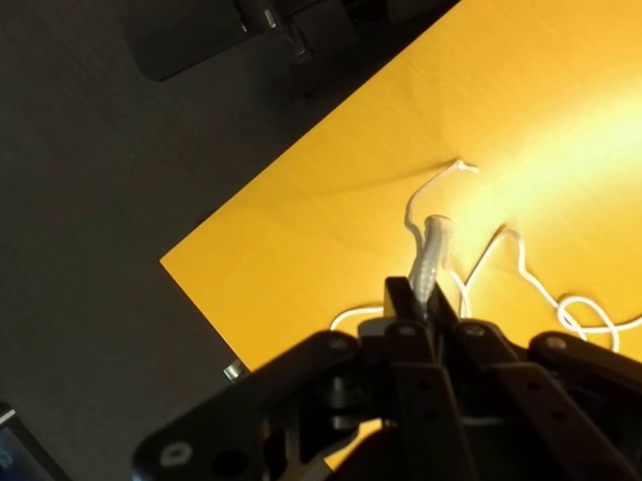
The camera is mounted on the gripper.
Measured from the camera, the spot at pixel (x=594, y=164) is five hundred forty-nine millimetres away.
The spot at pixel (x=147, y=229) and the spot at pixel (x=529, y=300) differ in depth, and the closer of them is the spot at pixel (x=529, y=300).
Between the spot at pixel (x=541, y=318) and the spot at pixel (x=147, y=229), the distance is one thousand five hundred twenty-eight millimetres.
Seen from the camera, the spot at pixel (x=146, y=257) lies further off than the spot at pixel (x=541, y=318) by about one thousand two hundred fifty millimetres.
